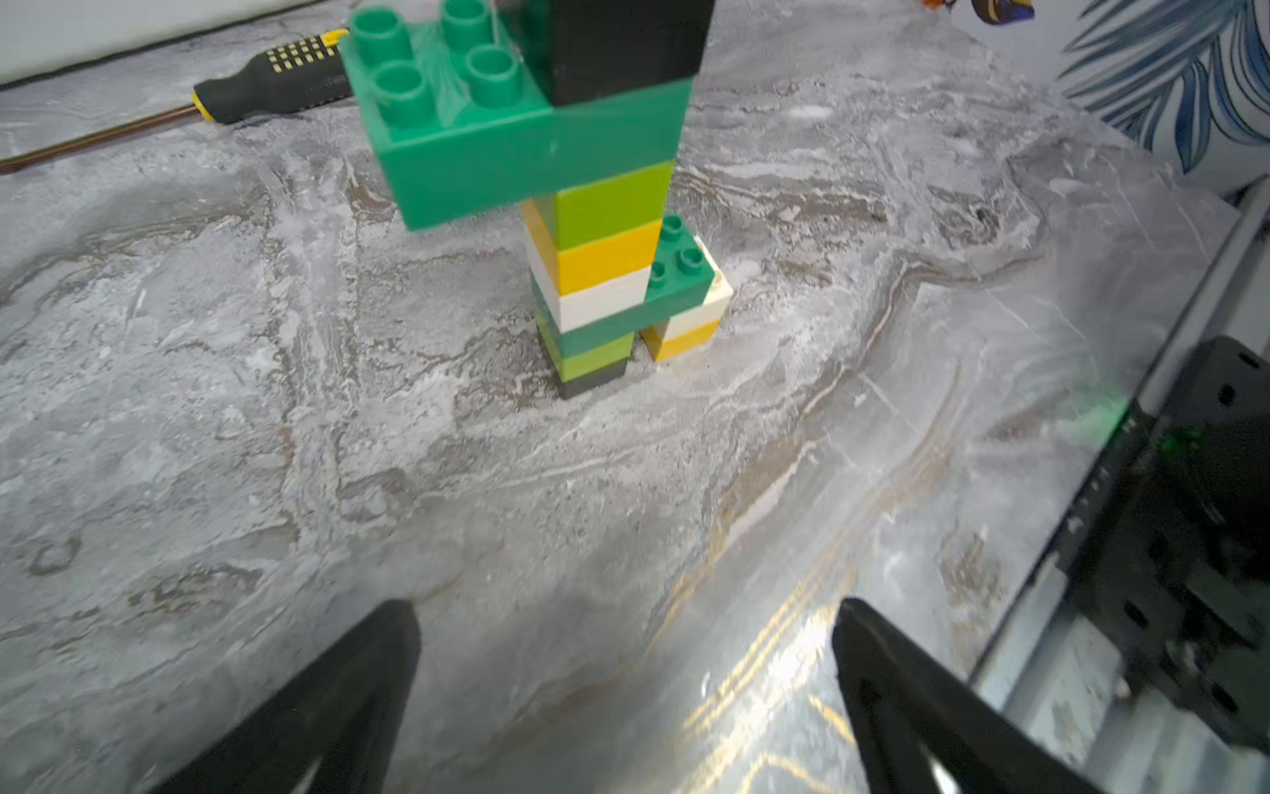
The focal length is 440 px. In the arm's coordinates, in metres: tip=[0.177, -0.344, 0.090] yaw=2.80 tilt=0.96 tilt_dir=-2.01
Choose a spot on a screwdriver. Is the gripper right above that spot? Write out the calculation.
Screwdriver: at (293, 78)
Where the gripper would land: (598, 627)
Offset right in the picture ≈ -0.172 m
Offset up in the picture ≈ 0.246 m
Picture right, in the arm's axes = (cos(yaw), sin(yaw)) = (cos(2.80), sin(2.80)) = (-0.942, 0.335)
Picture up, in the arm's axes = (-sin(yaw), cos(yaw)) = (-0.335, -0.942)
Move = offset right × picture right + offset up × picture up = -0.172 × (-0.942, 0.335) + 0.246 × (-0.335, -0.942) = (0.080, -0.289) m
Target = tip + move = (0.177, -0.344) + (0.080, -0.289) = (0.257, -0.633) m
Distance to move = √(0.080² + (-0.289)²) = 0.300 m
Lined up (within 0.02 m)? 0.300 ≥ 0.02, so no
